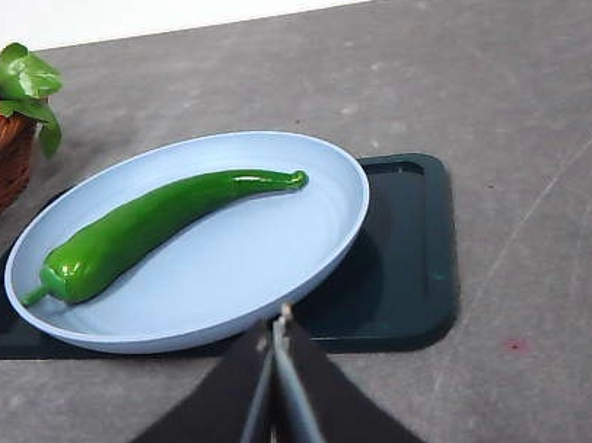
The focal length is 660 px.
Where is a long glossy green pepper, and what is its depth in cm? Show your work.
Location: (161, 223)
Endpoints: (22, 295), (262, 169)
Span in pixels = sqrt((262 - 22)**2 + (295 - 169)**2) = 271 px
Actual span ~ 15.7 cm
Distance = focal length * actual span / span in pixels = 660 * 15.7 / 271 = 38.2 cm
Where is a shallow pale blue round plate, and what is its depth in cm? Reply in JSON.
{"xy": [314, 204], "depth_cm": 39.2}
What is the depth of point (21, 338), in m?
0.342
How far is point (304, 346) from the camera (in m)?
0.115
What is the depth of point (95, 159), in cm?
52.0
